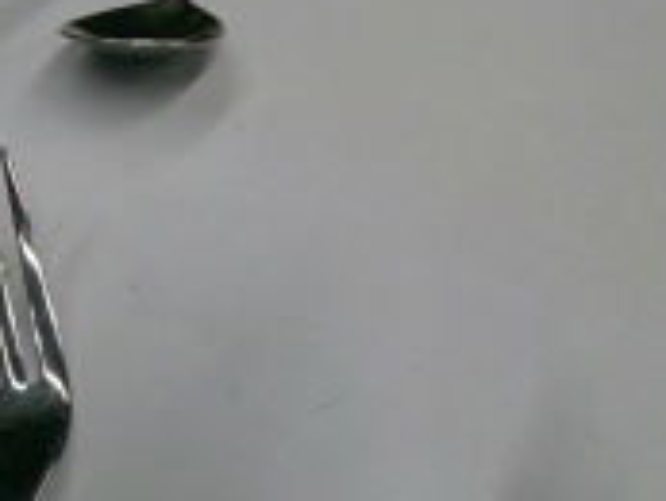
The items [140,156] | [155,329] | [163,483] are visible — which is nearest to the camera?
[163,483]

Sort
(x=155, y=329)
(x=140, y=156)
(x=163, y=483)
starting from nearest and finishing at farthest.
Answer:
1. (x=163, y=483)
2. (x=155, y=329)
3. (x=140, y=156)

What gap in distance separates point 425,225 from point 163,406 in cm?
6.9

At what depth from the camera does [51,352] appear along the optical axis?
5.65 inches

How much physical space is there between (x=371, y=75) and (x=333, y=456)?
0.349ft

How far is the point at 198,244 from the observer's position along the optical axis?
0.166 m

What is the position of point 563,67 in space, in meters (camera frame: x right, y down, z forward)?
(0.059, -0.047, 0.223)

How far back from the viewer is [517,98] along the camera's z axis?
21.1 centimetres

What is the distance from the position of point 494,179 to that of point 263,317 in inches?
2.59

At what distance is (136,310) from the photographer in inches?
6.03

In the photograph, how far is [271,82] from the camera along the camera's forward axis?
0.203 m

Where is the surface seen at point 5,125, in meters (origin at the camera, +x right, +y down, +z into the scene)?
(-0.072, -0.027, 0.183)

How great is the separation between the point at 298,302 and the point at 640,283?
71mm

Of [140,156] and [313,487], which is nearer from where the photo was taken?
[313,487]

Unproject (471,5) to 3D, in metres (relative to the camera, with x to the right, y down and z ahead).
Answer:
(0.038, -0.067, 0.237)

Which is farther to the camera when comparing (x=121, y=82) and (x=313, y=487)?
(x=121, y=82)

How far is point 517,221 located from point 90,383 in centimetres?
9.5

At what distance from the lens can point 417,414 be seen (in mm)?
145

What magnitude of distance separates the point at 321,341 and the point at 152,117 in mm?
70

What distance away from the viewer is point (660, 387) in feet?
0.512

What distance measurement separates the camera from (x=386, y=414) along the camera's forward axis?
0.144m

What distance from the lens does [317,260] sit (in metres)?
0.167
